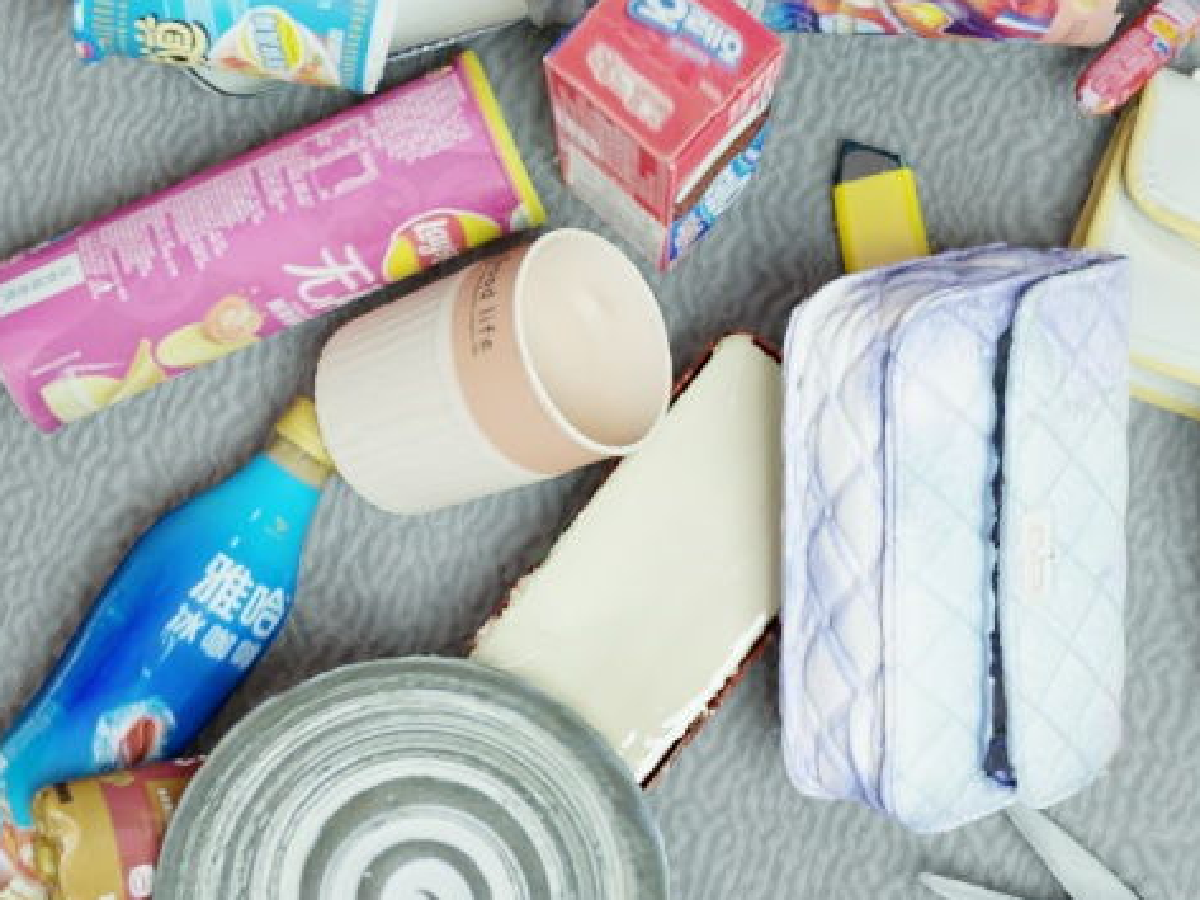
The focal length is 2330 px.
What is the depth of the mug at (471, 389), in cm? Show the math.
Edge pixels: (318, 432), (664, 317)
Physical size ≈ 13.4 cm
Size in the image = √((664 − 318)² + (432 − 317)²) = 365 px
Depth = focal length × physical size ÷ size in the image = 2330 × 13.4 ÷ 365 = 85.5 cm
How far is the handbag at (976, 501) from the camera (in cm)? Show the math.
Edge pixels: (950, 251), (943, 833)
Physical size ≈ 20.1 cm
Size in the image = √((950 − 943)² + (833 − 251)²) = 582 px
Depth = focal length × physical size ÷ size in the image = 2330 × 20.1 ÷ 582 = 80.5 cm
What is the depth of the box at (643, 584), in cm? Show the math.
Edge pixels: (757, 338), (487, 667)
Physical size ≈ 15.6 cm
Size in the image = √((757 − 487)² + (667 − 338)²) = 426 px
Depth = focal length × physical size ÷ size in the image = 2330 × 15.6 ÷ 426 = 85.3 cm
